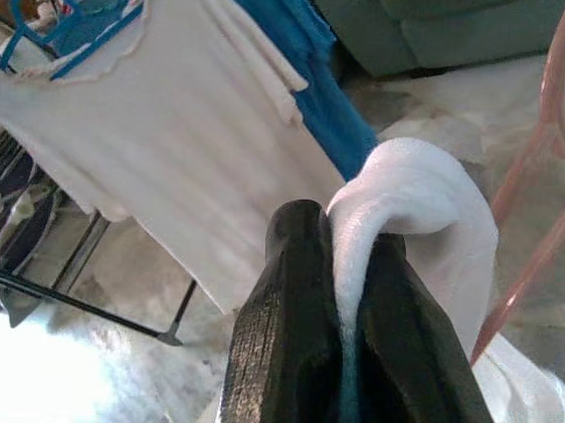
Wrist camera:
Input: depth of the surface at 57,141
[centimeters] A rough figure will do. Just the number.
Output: 64
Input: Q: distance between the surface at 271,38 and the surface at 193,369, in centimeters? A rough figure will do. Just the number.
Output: 80
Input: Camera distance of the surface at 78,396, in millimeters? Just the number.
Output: 1206
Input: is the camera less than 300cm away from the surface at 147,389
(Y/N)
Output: Y
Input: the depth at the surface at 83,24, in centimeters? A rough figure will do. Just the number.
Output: 59
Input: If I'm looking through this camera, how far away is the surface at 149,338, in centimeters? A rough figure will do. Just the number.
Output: 118
